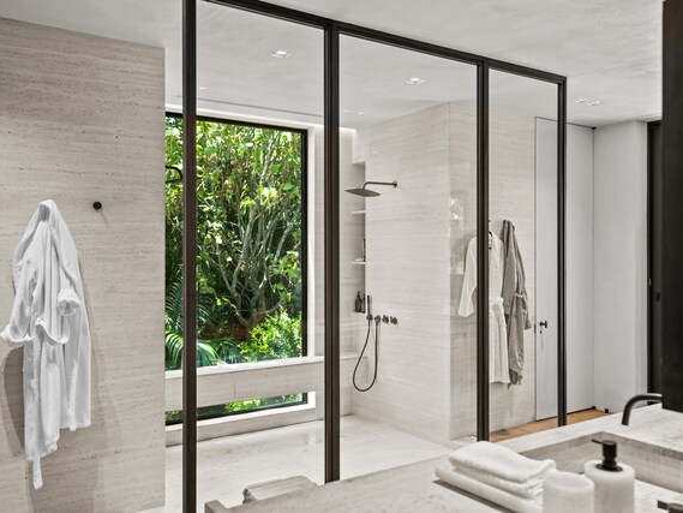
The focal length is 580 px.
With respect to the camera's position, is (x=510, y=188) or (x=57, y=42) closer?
(x=57, y=42)

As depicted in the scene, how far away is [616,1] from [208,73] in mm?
1921

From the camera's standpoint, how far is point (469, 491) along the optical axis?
1.26 meters

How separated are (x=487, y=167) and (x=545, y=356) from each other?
1340mm

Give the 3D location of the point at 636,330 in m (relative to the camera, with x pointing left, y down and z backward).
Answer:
(-2.57, 0.65, -5.09)

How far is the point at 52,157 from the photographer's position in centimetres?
275

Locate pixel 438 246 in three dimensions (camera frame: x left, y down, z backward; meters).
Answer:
(-0.55, -0.05, -3.30)

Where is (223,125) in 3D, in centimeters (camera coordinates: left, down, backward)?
(55, -61, -267)

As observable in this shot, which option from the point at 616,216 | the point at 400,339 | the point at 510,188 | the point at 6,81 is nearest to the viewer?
the point at 6,81

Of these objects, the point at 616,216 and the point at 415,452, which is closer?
the point at 415,452

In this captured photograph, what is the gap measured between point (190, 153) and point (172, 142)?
0.67 m

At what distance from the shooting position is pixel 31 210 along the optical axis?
2698 mm

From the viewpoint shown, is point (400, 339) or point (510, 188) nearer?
point (400, 339)

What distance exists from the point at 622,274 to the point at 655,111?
4.62 ft

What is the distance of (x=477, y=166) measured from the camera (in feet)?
11.5

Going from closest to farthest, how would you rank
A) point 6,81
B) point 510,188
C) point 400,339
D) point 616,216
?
1. point 6,81
2. point 400,339
3. point 510,188
4. point 616,216

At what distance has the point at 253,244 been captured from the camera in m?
2.76

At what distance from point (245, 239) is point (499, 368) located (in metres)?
1.87

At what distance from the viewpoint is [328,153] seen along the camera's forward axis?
2.92 m

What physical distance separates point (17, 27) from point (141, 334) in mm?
1580

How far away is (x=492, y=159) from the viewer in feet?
11.7

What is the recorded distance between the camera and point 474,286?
3473mm

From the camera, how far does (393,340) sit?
3085 mm
